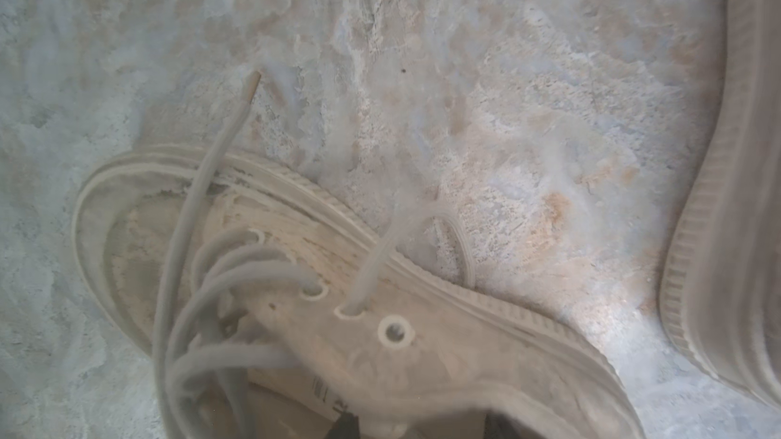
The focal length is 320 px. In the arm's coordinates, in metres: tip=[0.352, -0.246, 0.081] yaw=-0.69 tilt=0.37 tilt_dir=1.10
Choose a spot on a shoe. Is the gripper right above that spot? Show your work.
Shoe: at (776, 306)
Going straight down, the gripper lands at: (434, 334)
Offset right in the picture ≈ 0.107 m
Offset up in the picture ≈ 0.032 m
Picture right, in the arm's axes = (cos(yaw), sin(yaw)) = (cos(-0.69), sin(-0.69)) = (0.771, -0.637)
Picture up, in the arm's axes = (-sin(yaw), cos(yaw)) = (0.637, 0.771)
Move = offset right × picture right + offset up × picture up = 0.107 × (0.771, -0.637) + 0.032 × (0.637, 0.771) = (0.103, -0.043) m
New position = tip + move = (0.352, -0.246) + (0.103, -0.043) = (0.455, -0.289) m
Distance to move = √(0.103² + (-0.043)²) = 0.112 m
Lined up (within 0.02 m)? 0.112 ≥ 0.02, so no
